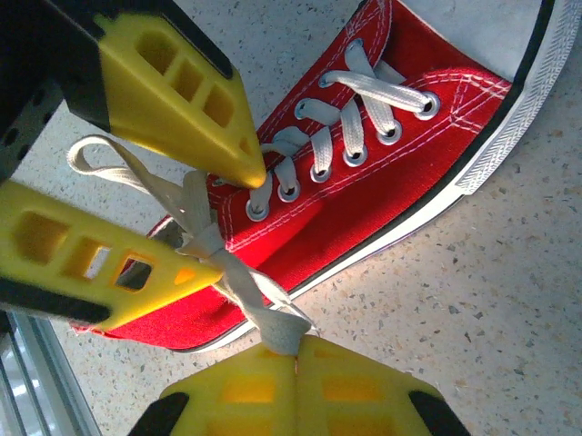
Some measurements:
Can you see the shoe? Answer yes or no.
Answer:
yes
What distance separates the knot from the camera?
Answer:
Around 12.1 cm.
